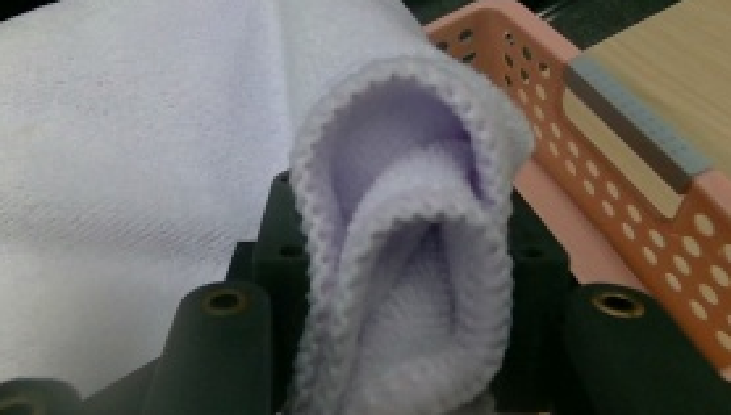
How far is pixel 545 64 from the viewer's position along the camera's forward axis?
288 millimetres

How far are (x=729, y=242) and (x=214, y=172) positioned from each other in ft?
0.62

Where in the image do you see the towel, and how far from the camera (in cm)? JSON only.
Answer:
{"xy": [411, 258], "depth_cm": 8.6}

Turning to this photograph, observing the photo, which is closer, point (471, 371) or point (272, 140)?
point (471, 371)

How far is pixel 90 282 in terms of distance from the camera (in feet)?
0.41

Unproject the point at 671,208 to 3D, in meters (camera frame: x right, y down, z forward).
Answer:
(0.132, 0.000, 0.253)

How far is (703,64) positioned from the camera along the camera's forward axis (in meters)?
0.35

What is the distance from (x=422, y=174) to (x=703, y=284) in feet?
0.68

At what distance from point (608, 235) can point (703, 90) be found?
0.12 meters

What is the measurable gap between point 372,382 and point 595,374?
2.9 centimetres

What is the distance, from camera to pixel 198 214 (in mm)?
128

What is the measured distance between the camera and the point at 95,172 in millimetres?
129

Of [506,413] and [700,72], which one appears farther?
[700,72]

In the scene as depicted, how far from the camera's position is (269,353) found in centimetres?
6.4

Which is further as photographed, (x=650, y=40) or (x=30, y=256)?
(x=650, y=40)

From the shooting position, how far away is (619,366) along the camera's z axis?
0.211 feet

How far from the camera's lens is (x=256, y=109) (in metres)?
0.14

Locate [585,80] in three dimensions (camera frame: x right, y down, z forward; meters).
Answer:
(0.099, -0.058, 0.260)
